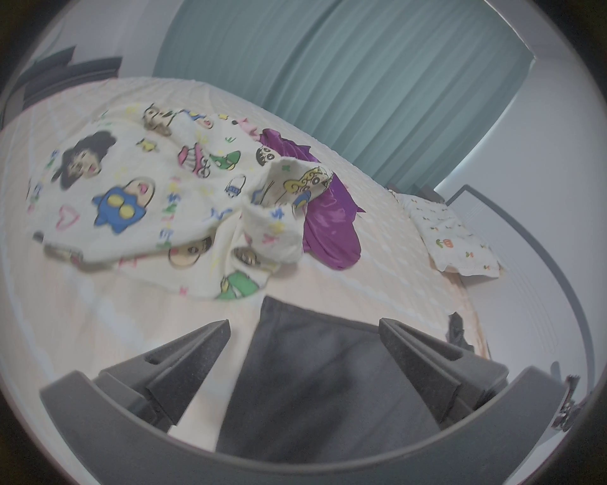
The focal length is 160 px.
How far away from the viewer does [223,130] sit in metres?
0.201

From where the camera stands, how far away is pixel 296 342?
0.127 meters

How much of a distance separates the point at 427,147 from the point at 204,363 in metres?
1.690

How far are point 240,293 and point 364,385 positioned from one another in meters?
0.146

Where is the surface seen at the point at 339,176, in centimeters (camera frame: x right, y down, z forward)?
(13.1, -24.1, 56.6)

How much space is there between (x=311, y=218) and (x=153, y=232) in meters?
0.168

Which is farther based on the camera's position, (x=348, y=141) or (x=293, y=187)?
(x=348, y=141)

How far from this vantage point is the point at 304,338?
5.20 inches

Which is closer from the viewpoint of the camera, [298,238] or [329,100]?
[298,238]

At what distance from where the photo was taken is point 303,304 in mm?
163

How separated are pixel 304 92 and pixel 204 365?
1.528 meters

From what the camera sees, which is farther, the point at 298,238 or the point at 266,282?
the point at 266,282

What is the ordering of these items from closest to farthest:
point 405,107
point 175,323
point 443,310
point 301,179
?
1. point 175,323
2. point 301,179
3. point 443,310
4. point 405,107

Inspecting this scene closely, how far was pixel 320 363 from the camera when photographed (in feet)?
0.400

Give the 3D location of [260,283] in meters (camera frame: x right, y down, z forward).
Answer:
(-0.039, 0.037, 0.144)

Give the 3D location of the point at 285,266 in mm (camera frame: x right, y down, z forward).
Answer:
(-21, 27, 183)

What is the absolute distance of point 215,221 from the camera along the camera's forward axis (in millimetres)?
133

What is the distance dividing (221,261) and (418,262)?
52.4cm

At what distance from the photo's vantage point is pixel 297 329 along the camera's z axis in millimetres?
134

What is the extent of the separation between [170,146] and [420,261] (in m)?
0.633

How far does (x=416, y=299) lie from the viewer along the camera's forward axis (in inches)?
11.49

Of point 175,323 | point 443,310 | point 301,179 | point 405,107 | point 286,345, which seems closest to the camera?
point 175,323

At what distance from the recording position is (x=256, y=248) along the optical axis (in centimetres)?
12.3
